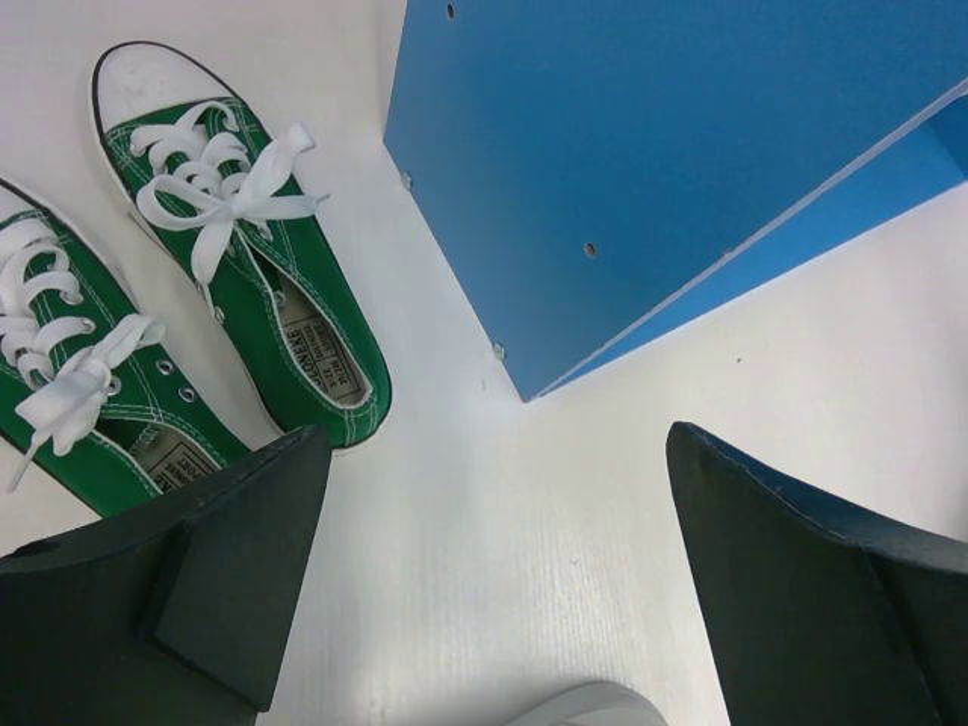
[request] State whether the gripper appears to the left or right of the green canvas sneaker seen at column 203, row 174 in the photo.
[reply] right
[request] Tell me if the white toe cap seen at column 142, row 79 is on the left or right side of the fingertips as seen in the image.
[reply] left
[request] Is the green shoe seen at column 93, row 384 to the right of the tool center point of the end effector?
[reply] no
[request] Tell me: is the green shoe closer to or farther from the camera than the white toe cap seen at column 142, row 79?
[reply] closer
